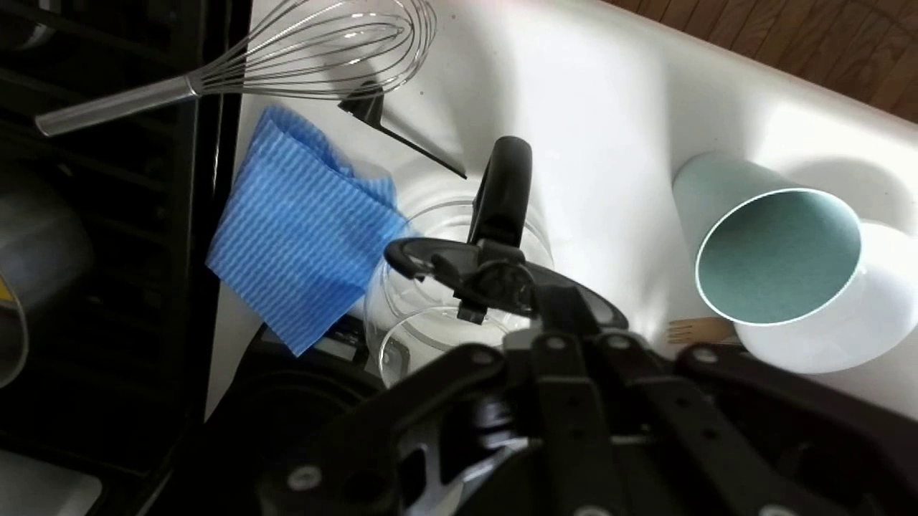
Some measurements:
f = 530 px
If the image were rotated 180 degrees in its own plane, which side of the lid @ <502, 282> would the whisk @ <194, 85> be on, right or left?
right
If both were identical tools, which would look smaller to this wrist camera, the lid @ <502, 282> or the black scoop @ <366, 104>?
the black scoop
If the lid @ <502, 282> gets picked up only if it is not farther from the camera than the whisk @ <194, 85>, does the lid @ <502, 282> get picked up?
yes
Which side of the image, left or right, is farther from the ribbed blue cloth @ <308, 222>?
right
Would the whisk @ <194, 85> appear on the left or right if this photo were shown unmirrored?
left
